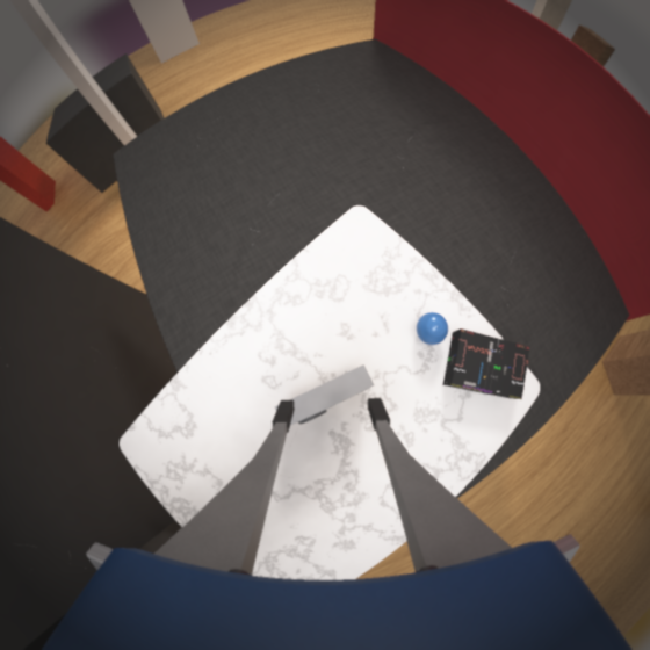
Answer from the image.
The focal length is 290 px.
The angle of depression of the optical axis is 79 deg.
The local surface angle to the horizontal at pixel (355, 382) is 0 deg.
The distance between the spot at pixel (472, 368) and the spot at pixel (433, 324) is 7.9 cm.
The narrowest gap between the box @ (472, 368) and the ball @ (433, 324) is 1.4 cm.
